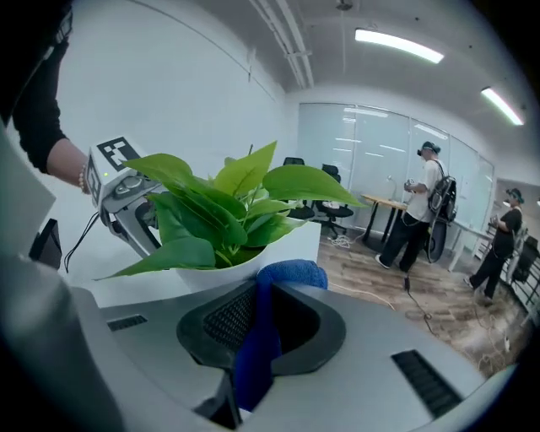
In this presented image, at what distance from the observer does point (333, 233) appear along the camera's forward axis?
2.061 m

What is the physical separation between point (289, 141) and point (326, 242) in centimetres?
196.5

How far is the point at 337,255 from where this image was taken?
1518 millimetres

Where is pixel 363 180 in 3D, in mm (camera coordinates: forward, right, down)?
(1959, 1722, -664)

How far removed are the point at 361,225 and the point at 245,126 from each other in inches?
103.05

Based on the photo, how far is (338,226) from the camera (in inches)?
83.93

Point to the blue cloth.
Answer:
[256,354]

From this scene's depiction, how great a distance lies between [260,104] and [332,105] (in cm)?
143.5

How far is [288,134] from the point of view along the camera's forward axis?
2223 mm

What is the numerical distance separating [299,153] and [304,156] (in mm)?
111

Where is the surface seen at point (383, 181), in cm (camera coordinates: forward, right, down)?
(179.8, 207.4, -62.9)

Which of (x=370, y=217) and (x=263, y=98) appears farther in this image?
(x=370, y=217)

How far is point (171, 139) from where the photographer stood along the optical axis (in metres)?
0.632

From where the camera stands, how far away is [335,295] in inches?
3.30

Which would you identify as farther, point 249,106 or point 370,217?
point 370,217

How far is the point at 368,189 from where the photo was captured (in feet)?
6.446

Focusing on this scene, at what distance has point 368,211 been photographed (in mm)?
2077

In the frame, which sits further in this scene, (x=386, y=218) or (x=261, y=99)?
(x=386, y=218)
